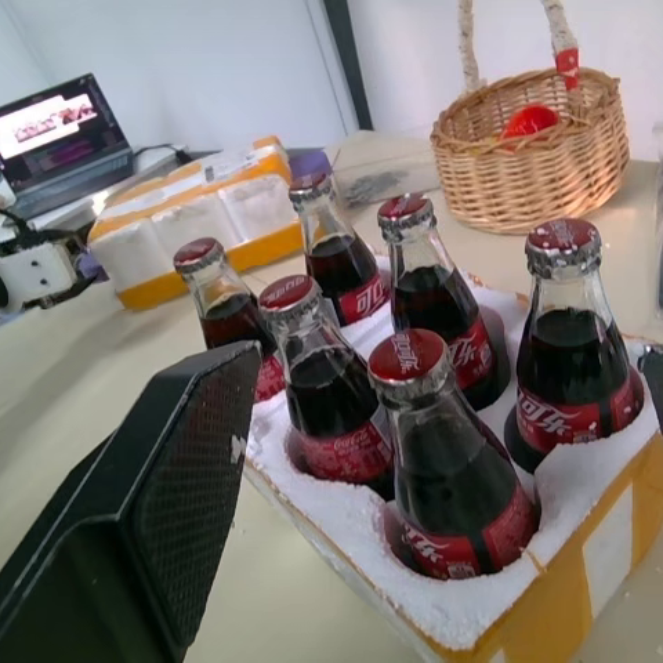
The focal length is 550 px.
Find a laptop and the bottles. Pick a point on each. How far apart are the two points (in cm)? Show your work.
Laptop: pixel (54, 123), depth ≈ 148.1 cm
Bottles: pixel (442, 456), depth ≈ 17.5 cm
Offset across the image ≈ 107.9 cm
Depth offset = 148.1 − 17.5 = 130.6 cm
Distance = √(offset across the image² + depth offset²) = √(107.9² + 130.6²) = 169.4 cm
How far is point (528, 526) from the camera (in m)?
0.196
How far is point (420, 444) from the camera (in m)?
0.175
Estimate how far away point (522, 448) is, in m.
0.245
